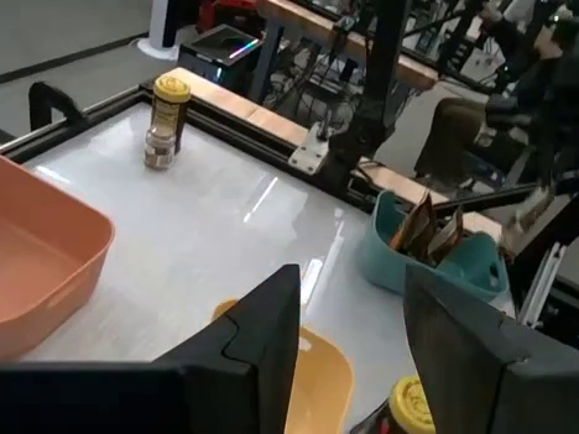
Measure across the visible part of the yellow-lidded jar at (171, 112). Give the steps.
Actual size ≈ 4.3 cm
Opposite edges: (153, 109), (184, 115)
Apparent size = √((184 - 153)² + (115 - 109)²) = 32 px
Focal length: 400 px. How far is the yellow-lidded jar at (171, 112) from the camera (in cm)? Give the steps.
Distance = focal length × actual size / apparent size = 400 × 4.3 / 32 = 53.8 cm
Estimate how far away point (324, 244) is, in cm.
60.2
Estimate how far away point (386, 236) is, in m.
0.663
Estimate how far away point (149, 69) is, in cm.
245.6
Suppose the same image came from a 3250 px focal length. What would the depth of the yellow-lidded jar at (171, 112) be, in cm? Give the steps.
Distance = focal length × actual size / apparent size = 3250 × 4.3 / 32 = 436.7 cm
